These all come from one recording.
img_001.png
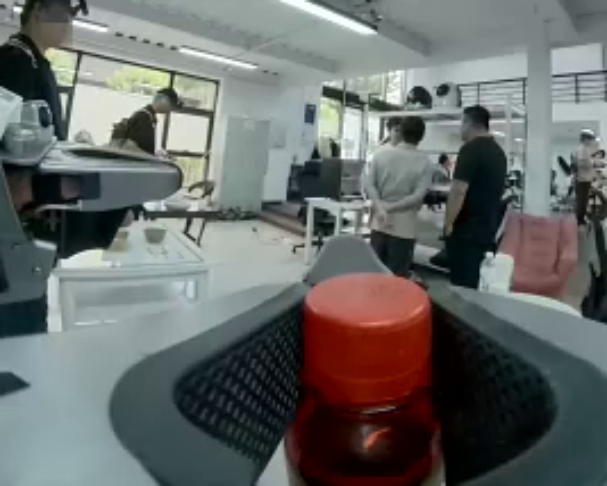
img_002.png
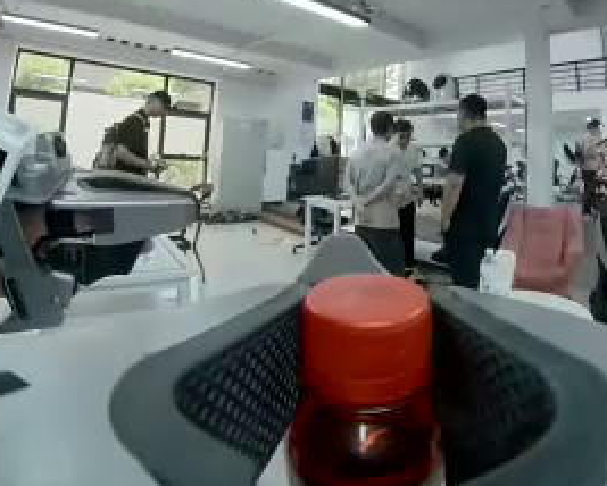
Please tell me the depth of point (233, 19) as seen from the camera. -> 381 cm.
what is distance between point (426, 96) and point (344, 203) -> 172 cm.
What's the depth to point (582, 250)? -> 215 cm.
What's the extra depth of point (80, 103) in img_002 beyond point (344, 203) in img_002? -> 151 cm.
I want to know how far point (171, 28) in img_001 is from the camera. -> 388 cm.
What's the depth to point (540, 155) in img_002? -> 284 cm.
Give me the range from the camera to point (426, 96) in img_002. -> 374 cm.
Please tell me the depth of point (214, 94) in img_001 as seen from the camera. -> 575 cm.
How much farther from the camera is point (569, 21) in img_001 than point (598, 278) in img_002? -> 47 cm.
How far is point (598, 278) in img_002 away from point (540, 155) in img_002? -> 175 cm.
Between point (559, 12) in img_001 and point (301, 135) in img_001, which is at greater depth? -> Point (301, 135) in img_001.
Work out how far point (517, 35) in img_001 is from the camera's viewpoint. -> 286 cm.
